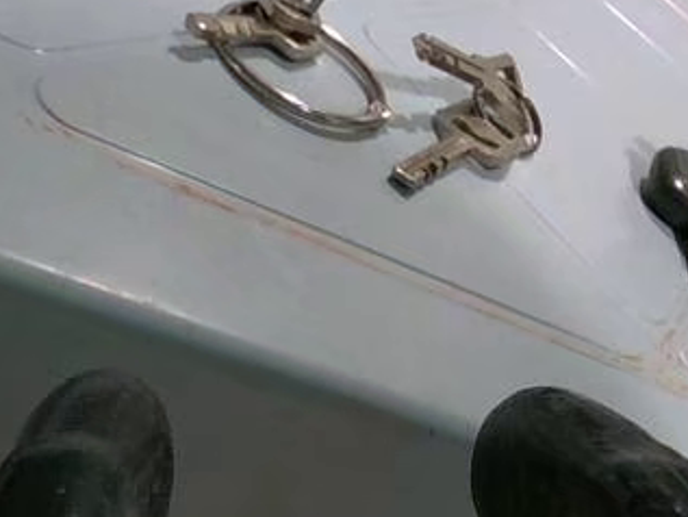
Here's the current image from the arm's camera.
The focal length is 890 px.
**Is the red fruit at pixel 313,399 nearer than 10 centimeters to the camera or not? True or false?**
no red fruit in this image

**Point to any silver keys, then give the depth in cm.**
300,42, 20.2 centimeters

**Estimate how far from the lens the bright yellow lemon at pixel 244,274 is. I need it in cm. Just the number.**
not visible

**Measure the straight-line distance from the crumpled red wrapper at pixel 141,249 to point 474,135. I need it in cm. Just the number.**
not in this picture

